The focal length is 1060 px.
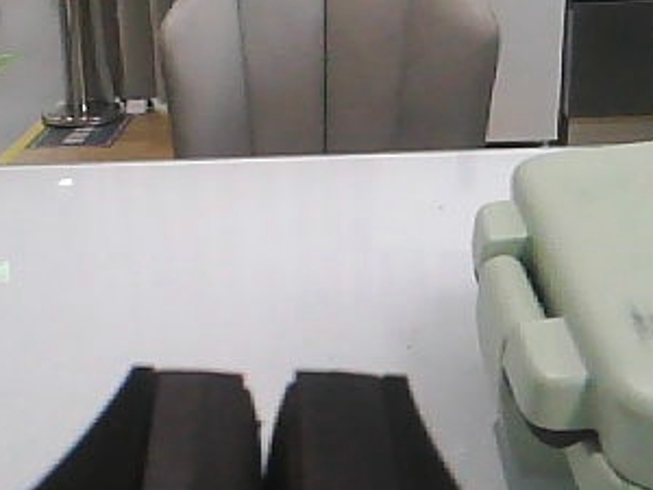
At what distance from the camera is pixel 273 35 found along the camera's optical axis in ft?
5.210

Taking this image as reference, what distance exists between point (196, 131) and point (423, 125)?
33.0 cm

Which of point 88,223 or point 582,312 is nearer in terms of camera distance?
point 582,312

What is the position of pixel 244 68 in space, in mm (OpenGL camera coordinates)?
(-123, 265, -1589)

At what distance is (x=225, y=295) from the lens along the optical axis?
0.671 metres

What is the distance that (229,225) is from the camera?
0.787m

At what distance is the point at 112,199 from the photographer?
0.854 meters

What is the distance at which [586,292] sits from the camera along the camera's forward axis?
1.391 ft

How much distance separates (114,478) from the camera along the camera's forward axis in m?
0.091

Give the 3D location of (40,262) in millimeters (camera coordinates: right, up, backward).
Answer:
(-198, -12, -730)

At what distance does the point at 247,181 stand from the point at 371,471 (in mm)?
795

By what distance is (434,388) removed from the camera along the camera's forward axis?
546 millimetres

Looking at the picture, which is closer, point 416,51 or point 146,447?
point 146,447

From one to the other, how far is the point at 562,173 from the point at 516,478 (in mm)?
157

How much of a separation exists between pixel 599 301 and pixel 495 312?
0.202 feet

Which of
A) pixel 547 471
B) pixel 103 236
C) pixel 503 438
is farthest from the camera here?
pixel 103 236

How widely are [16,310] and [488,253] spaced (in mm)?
312

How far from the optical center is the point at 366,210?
80.7cm

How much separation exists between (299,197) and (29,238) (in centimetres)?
20.9

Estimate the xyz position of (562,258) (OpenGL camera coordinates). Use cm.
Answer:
(9.9, -0.5, -45.8)

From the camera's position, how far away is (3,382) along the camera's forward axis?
22.49 inches

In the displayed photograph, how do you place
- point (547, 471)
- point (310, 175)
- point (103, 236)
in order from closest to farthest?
1. point (547, 471)
2. point (103, 236)
3. point (310, 175)

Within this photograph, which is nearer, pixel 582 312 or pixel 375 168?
pixel 582 312
